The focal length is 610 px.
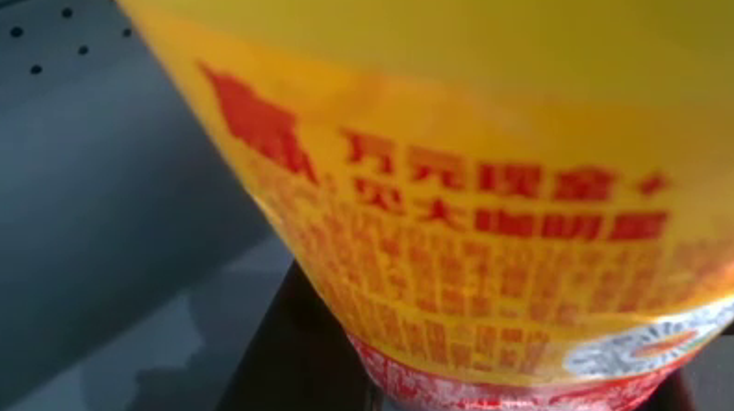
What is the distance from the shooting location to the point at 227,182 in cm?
31.3

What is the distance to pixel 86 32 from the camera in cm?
33.9

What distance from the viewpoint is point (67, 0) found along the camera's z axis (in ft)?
1.068

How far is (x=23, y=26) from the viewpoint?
31.9cm

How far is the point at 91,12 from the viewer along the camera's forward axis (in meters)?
0.336

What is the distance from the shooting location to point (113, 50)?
0.353 m
